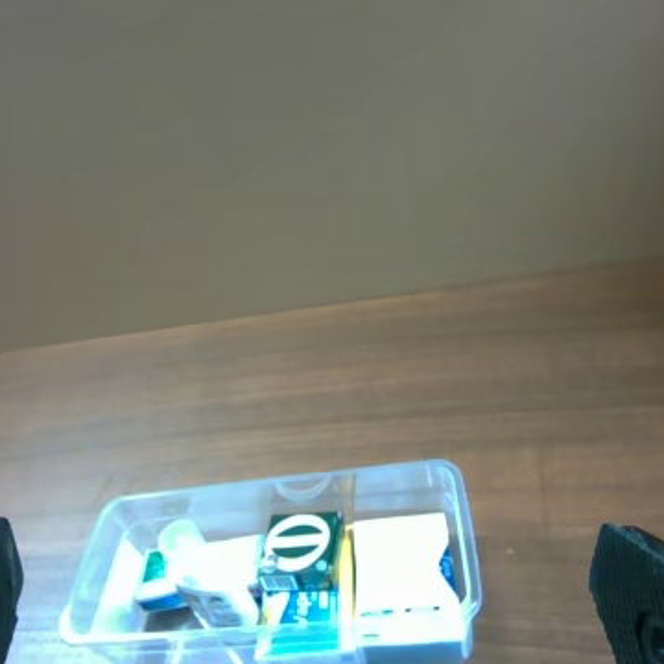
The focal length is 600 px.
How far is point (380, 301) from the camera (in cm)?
84.2
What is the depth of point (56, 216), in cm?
81.1
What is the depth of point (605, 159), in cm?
68.8
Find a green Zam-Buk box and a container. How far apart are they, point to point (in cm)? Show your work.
Green Zam-Buk box: at (299, 552), depth ~ 48.8 cm
Container: at (419, 487), depth ~ 50.4 cm
Difference in the image plane ~ 11.2 cm
Depth difference = 50.4 - 48.8 = 1.6 cm
Total distance = sqrt(difference in the image plane**2 + depth difference**2) = sqrt(11.2**2 + 1.6**2) = 11.3 cm
